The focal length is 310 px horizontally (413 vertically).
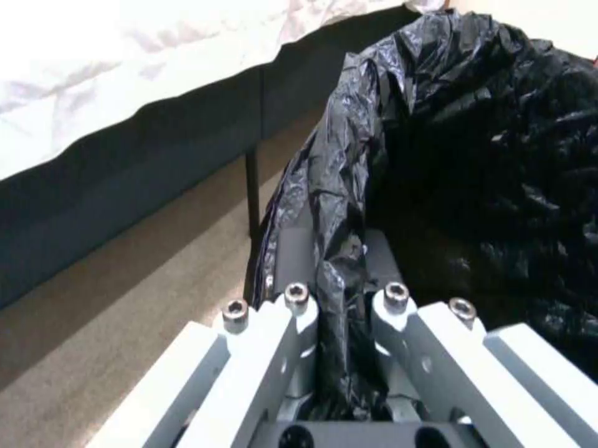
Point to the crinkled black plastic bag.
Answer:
(473, 155)

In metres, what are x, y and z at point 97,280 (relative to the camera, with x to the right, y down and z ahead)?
(-0.397, 0.085, 0.598)

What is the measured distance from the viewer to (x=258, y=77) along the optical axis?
0.51m

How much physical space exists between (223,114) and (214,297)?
26.9 cm

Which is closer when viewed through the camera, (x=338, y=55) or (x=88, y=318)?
(x=88, y=318)

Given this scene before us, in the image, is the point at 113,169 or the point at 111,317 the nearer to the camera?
the point at 113,169

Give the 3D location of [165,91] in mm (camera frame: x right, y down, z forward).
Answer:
(-147, -110, 336)

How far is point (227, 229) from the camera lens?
0.72 metres

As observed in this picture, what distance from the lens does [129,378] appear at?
479 mm

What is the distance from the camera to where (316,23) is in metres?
0.55

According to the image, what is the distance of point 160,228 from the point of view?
2.328 feet

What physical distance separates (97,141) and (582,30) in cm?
104.2

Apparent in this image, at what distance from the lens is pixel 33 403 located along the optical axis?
0.45 metres

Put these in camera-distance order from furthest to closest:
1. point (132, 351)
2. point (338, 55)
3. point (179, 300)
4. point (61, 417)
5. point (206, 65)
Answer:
point (338, 55)
point (179, 300)
point (132, 351)
point (61, 417)
point (206, 65)

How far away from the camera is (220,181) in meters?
0.85

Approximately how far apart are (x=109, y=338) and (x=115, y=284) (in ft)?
0.34

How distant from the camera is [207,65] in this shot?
0.37m

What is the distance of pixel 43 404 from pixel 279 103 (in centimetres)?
52.6
